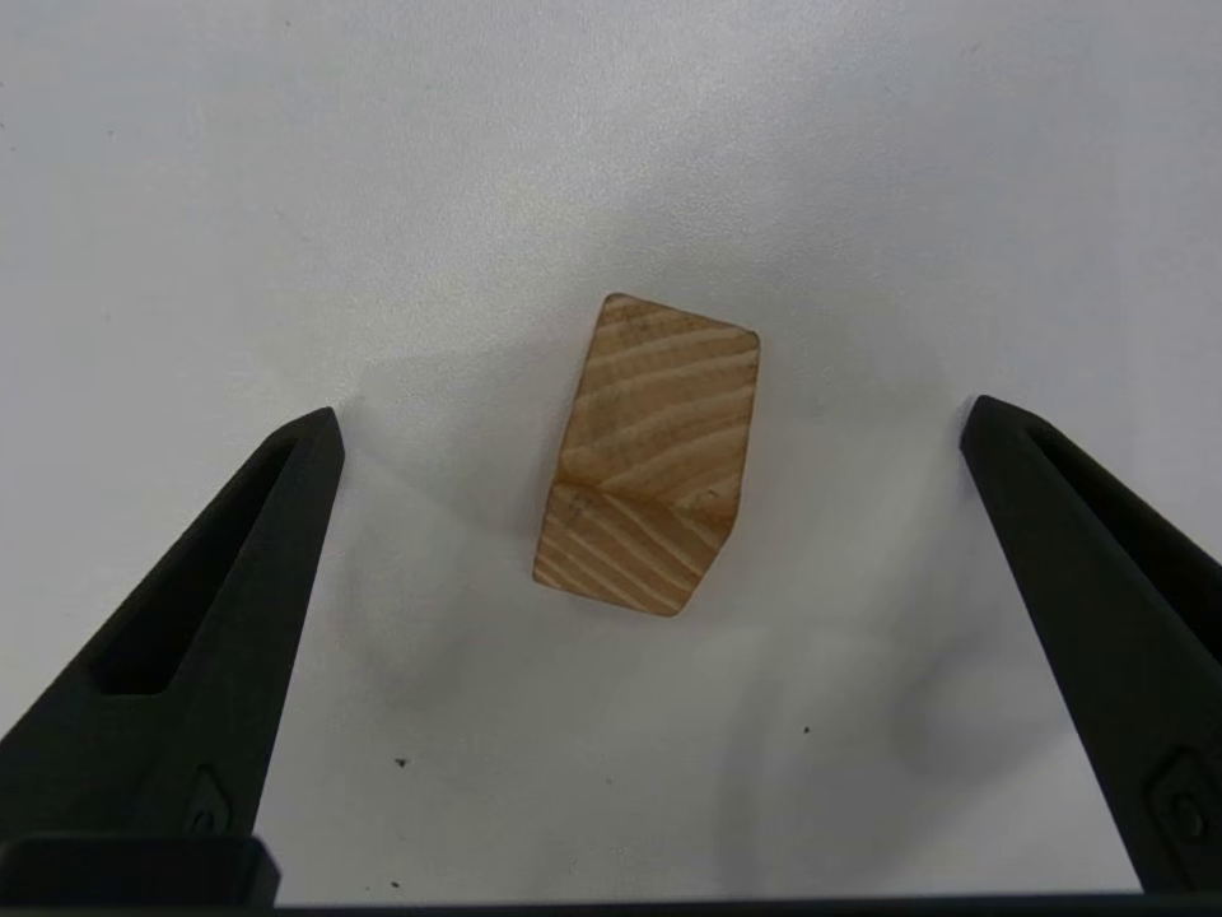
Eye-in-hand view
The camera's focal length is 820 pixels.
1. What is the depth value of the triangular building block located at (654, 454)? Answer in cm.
About 10.9 centimeters from the camera.
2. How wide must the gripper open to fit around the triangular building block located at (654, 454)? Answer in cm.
roughly 2.4 centimeters
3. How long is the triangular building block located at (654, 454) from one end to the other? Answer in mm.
It's 46 millimeters long.
